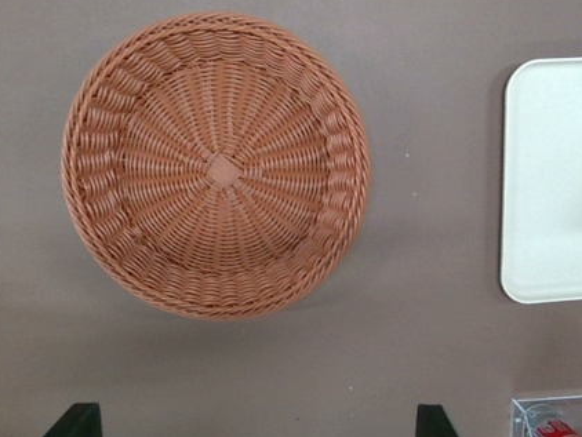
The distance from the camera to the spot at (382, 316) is 60.3 cm.
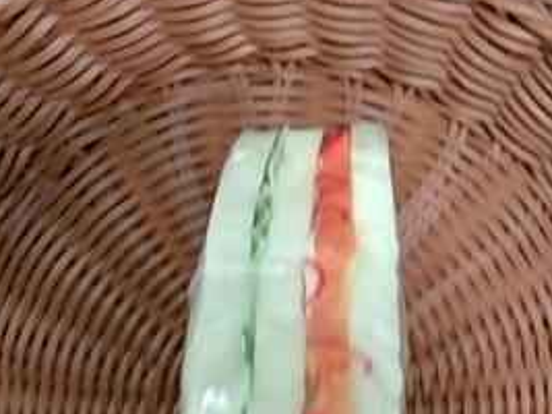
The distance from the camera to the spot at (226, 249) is 21.3 cm.
